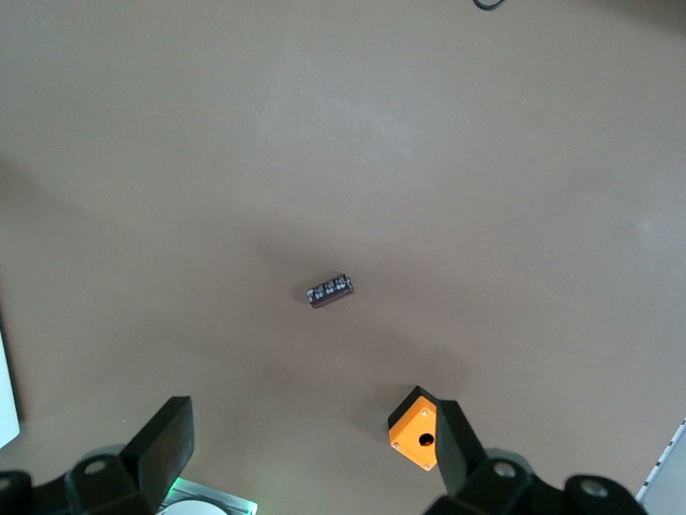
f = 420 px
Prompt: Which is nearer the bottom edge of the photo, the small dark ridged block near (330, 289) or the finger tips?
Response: The finger tips.

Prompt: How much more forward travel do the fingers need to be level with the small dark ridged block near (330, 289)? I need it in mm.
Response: Roughly 420 mm.

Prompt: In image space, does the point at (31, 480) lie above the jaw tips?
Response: No.

